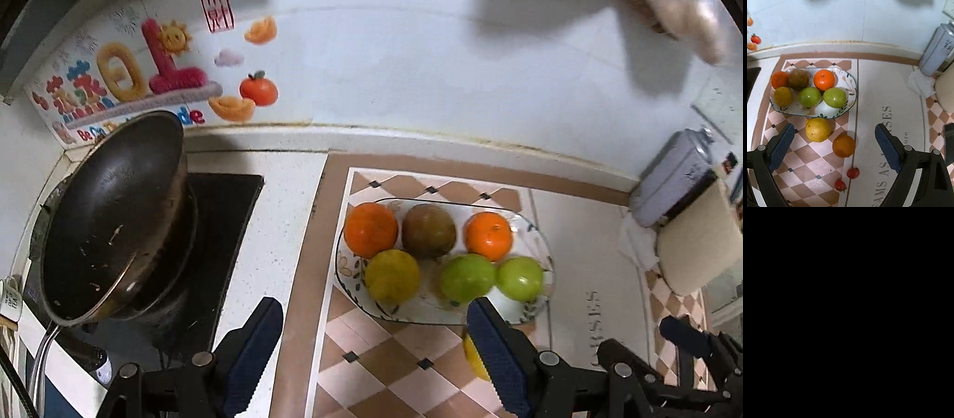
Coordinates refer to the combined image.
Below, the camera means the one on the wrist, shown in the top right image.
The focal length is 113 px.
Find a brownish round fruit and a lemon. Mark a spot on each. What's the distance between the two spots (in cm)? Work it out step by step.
Brownish round fruit: at (798, 79), depth ≈ 30.3 cm
Lemon: at (817, 129), depth ≈ 24.1 cm
Difference in the image plane ≈ 13.4 cm
Depth difference = 30.3 - 24.1 = 6.2 cm
Distance = sqrt(difference in the image plane^2 + depth difference^2) = sqrt(13.4^2 + 6.2^2) = 14.8 cm
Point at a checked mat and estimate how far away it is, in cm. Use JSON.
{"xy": [806, 168], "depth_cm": 25.2}
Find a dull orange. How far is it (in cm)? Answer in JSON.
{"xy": [843, 146], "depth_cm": 22.7}
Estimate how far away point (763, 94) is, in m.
0.368
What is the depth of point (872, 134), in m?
0.277
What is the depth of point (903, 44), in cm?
33.6
